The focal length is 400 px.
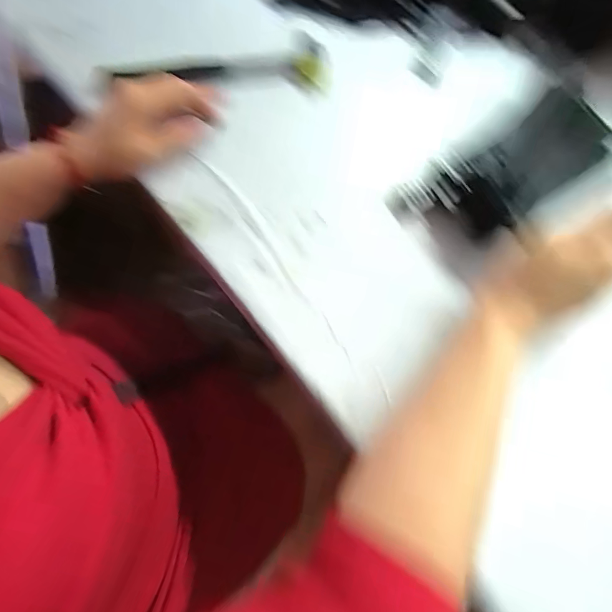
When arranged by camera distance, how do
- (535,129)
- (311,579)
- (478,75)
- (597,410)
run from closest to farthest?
1. (311,579)
2. (597,410)
3. (535,129)
4. (478,75)

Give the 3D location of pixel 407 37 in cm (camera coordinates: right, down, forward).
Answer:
(12.4, -33.0, 48.4)

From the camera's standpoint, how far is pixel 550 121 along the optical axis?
397mm

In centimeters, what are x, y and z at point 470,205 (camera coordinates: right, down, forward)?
(14.9, -9.1, 35.6)

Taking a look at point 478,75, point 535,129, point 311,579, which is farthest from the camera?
point 478,75

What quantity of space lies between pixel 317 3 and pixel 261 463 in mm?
550

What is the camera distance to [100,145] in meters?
0.359

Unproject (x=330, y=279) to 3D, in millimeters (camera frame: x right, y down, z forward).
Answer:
(22, -23, 344)

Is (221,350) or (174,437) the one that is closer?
(174,437)

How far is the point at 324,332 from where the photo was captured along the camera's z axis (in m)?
0.322

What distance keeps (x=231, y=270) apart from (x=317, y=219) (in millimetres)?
93

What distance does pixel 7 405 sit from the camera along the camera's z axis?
0.250 m

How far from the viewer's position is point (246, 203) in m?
0.374

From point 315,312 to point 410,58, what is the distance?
34.3 centimetres

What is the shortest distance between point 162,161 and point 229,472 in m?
0.317

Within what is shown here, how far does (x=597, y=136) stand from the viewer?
38.7cm

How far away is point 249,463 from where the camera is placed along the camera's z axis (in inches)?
16.82

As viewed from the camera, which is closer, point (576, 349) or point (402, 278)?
point (576, 349)

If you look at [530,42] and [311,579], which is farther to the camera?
[530,42]

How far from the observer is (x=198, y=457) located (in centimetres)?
42.5

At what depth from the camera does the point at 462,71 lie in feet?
1.509

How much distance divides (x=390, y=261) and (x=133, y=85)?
0.278 metres

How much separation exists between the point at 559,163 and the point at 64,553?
51.5 centimetres
